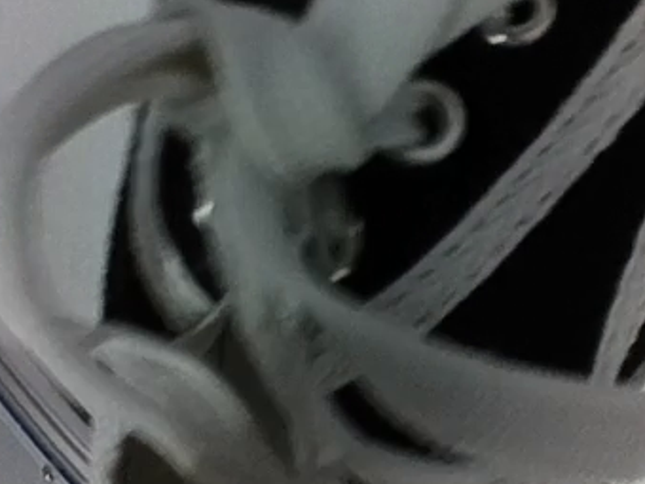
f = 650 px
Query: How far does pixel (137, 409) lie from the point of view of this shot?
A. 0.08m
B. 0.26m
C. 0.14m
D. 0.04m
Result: A
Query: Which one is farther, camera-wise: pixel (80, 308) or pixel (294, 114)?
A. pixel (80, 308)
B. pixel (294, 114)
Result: A
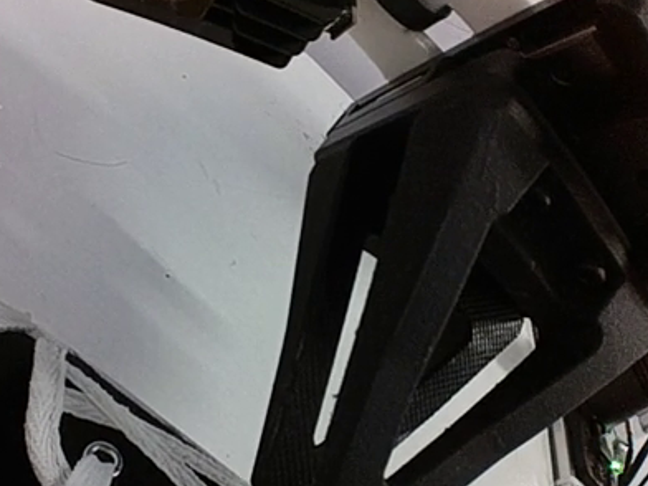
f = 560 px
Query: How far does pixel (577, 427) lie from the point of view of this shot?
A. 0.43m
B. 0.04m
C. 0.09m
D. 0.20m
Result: A
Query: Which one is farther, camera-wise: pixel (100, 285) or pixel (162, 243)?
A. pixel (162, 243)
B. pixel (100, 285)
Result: A
